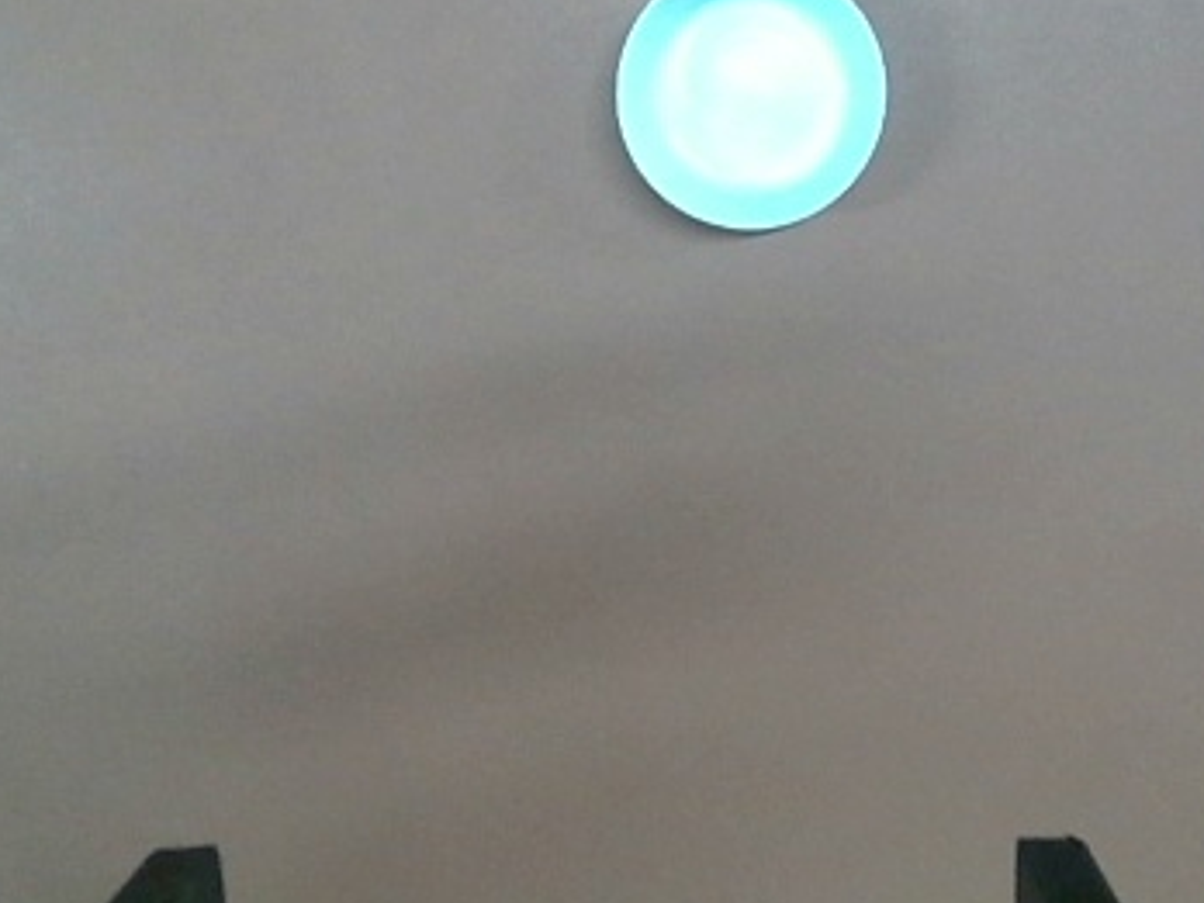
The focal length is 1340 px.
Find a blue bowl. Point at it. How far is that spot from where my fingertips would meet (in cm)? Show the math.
Where the fingertips would meet: at (622, 863), depth ≈ 16.4 cm
Blue bowl: at (752, 95), depth ≈ 62.8 cm
Forward = object depth − fingertip depth = 62.8 − 16.4 = 46.4 cm
Right of the fingertips ≈ 3.0 cm
Down from the fingertips ≈ -19.1 cm
Total distance = √(forward² + right² + down²) = √(46.4² + 3.0² + (-19.1)²) = 50.3 cm
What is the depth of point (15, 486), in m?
0.690
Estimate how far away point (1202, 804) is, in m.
0.699
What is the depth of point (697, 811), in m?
0.712
